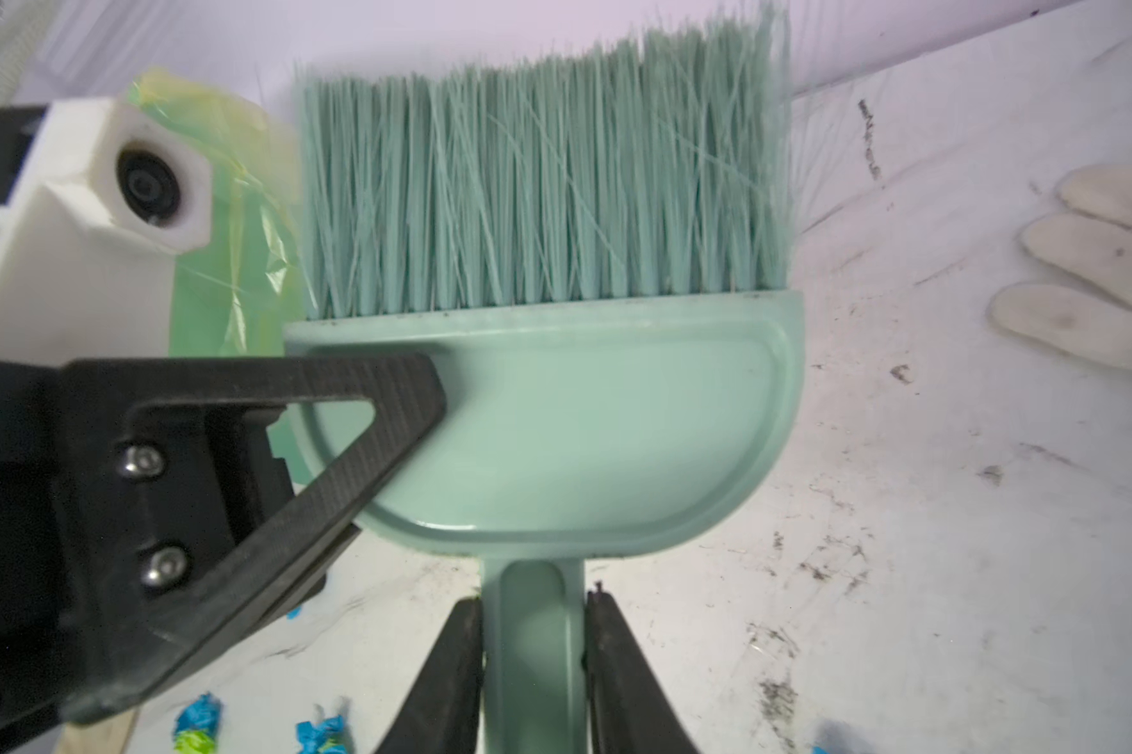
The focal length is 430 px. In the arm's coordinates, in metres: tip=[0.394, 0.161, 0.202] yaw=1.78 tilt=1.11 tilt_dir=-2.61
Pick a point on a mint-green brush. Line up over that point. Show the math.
Mint-green brush: pixel (555, 426)
Going straight down, the gripper lands at: (525, 618)
Error right in the image ≈ 0.016 m
Error up in the image ≈ 0.035 m
Image right, in the arm's axes = (cos(yaw), sin(yaw)) = (cos(1.78), sin(1.78)) = (-0.208, 0.978)
Image up, in the arm's axes = (-sin(yaw), cos(yaw)) = (-0.978, -0.208)
Move = error right * image right + error up * image up = 0.016 * (-0.208, 0.978) + 0.035 * (-0.978, -0.208) = (-0.038, 0.008) m
New position = tip + move = (0.394, 0.161) + (-0.038, 0.008) = (0.356, 0.169) m
Distance to move = sqrt((-0.038)^2 + 0.008^2) = 0.039 m
Lined up to begin with (within 0.02 m)? 0.039 >= 0.02, so no
